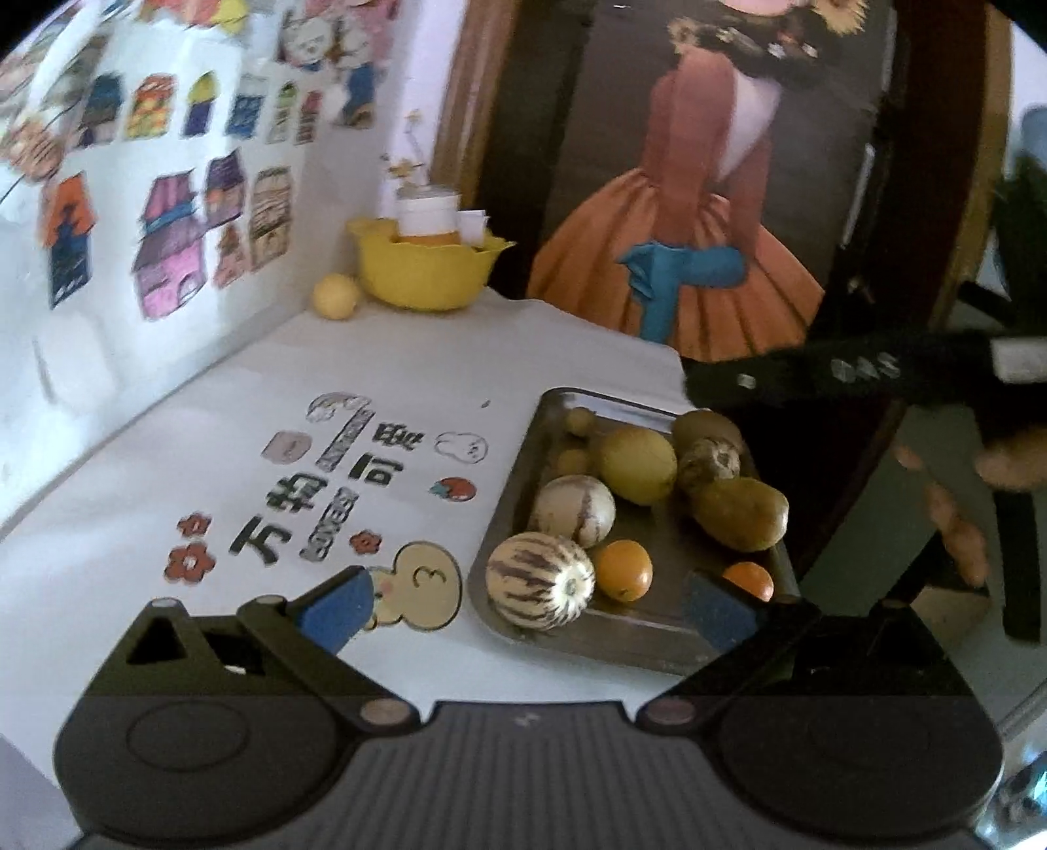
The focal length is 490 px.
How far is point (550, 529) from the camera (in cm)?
28.8
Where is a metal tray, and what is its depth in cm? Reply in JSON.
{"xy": [648, 633], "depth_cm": 25.0}
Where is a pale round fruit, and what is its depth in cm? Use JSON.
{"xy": [336, 296], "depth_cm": 50.9}
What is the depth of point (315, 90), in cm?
36.1
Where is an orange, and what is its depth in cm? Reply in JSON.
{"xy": [623, 561], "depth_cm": 26.0}
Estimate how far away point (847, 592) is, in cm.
77.2
